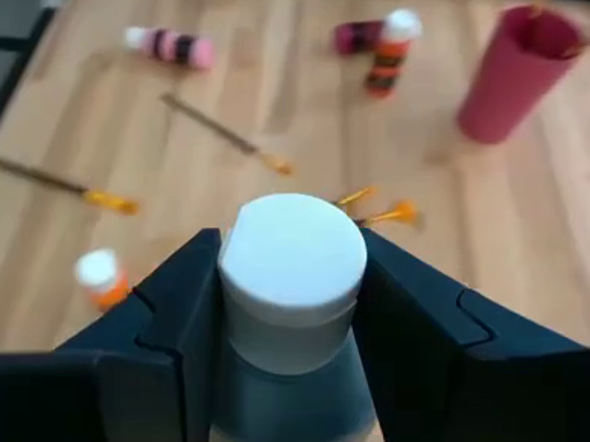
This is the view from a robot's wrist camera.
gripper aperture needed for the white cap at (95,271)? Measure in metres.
That'd be about 0.03m.

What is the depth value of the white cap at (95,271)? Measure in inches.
That's 13in.

